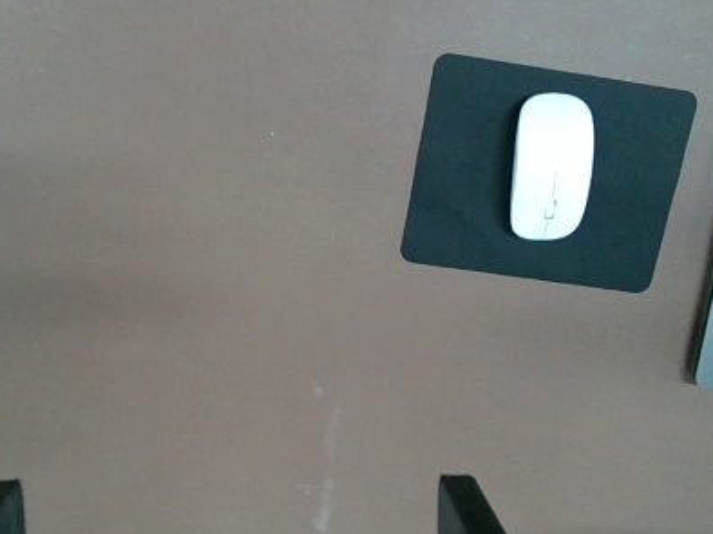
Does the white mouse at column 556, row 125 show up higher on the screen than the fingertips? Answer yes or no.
yes
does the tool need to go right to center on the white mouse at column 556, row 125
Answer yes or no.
yes
